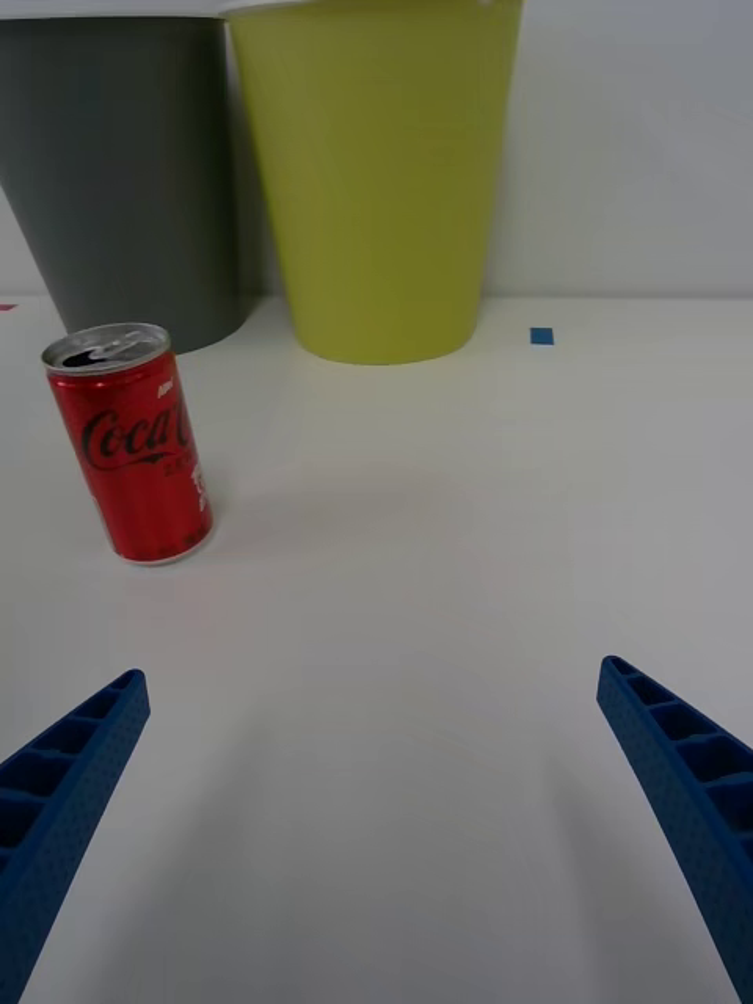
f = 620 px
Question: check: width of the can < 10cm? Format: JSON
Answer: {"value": true}

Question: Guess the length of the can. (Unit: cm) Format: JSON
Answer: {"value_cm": 10.9}

